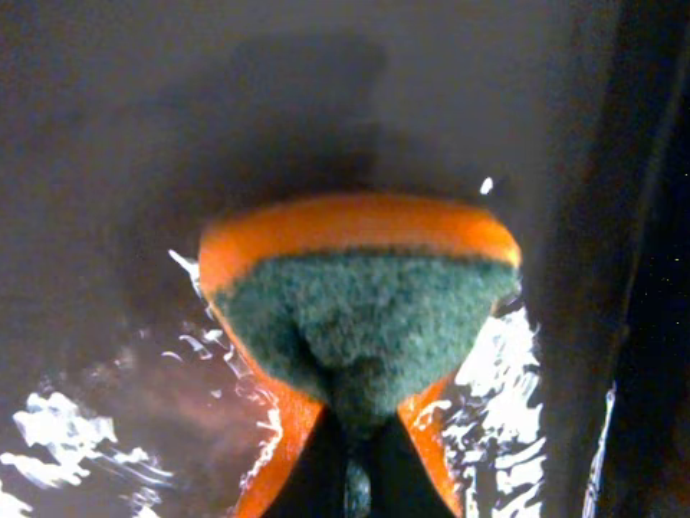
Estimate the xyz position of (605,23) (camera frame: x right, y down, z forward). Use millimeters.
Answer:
(53, -48, 92)

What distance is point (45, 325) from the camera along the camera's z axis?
98mm

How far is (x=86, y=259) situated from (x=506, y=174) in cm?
8.8

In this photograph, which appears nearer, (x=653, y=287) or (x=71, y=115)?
(x=71, y=115)

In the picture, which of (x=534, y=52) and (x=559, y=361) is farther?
(x=559, y=361)

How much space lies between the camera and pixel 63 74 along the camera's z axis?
0.274 ft

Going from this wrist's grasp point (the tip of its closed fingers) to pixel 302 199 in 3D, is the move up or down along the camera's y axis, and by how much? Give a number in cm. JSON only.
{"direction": "up", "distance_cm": 4.6}

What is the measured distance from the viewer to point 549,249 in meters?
0.10

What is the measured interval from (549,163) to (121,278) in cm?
9.3

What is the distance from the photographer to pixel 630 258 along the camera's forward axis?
0.355 ft

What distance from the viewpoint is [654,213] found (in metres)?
0.11

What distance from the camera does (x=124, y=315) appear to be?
9.9cm

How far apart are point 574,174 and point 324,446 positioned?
0.254 ft

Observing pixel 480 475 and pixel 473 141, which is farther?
pixel 480 475

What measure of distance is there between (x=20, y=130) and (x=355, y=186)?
6.2cm

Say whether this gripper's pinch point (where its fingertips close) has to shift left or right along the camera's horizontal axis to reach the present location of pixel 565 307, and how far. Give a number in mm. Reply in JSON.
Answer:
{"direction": "right", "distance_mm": 50}

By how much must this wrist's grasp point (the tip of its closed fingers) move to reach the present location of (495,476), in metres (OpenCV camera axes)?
(0.037, 0.024, 0.027)

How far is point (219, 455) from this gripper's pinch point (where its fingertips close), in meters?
0.04

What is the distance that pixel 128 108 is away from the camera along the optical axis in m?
0.09

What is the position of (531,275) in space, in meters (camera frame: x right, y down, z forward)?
(0.043, 0.004, 0.107)

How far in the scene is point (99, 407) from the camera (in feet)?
0.34

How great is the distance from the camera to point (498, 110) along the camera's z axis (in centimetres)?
9.5

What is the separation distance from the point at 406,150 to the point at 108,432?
0.296 ft

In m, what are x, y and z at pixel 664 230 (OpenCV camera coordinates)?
(0.076, -0.007, 0.107)

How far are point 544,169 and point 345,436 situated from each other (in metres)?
0.07
